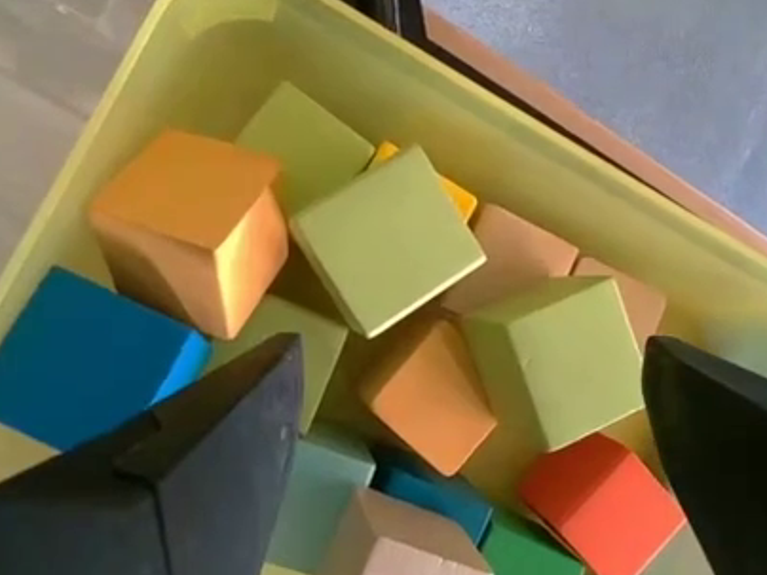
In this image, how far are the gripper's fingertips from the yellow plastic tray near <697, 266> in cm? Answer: 7.9 centimetres
